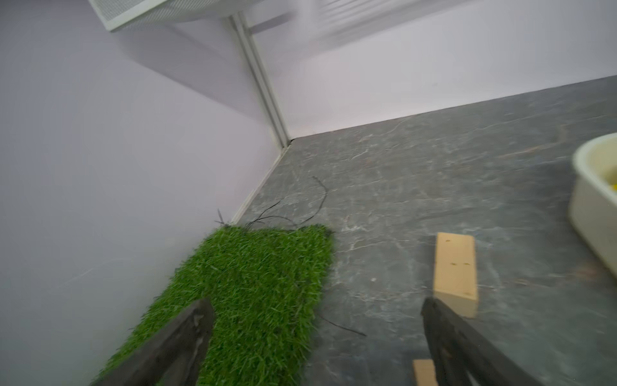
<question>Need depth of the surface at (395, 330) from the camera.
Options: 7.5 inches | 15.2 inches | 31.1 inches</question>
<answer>7.5 inches</answer>
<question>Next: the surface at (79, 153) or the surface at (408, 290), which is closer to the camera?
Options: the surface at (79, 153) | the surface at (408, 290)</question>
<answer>the surface at (408, 290)</answer>
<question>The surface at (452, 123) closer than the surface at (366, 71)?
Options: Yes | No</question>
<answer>Yes</answer>
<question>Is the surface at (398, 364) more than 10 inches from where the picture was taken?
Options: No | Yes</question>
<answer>No</answer>
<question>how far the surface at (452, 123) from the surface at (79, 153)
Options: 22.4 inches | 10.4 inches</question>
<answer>22.4 inches</answer>
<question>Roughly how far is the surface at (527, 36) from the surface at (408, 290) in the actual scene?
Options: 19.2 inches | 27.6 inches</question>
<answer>19.2 inches</answer>
